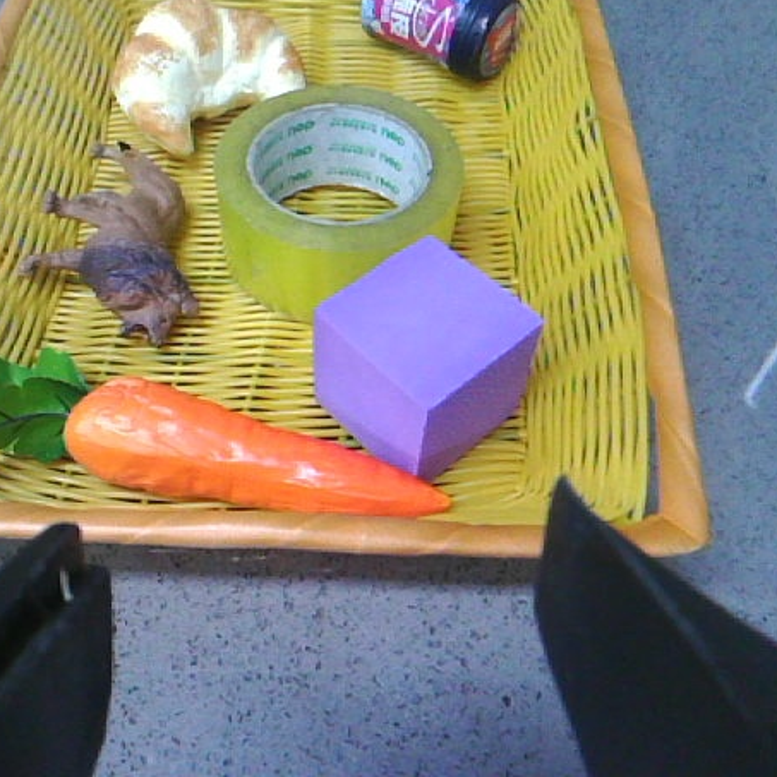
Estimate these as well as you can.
<question>To hold on to the yellow basket seen at x=556, y=218 for as long as possible while panning, which way should the camera go, right or left?
A) right
B) left</question>
<answer>A</answer>
<question>Tapping the yellow basket seen at x=556, y=218 on its left edge sends it which way, toward the centre or away from the centre of the image?
A) away from the centre
B) toward the centre</question>
<answer>A</answer>
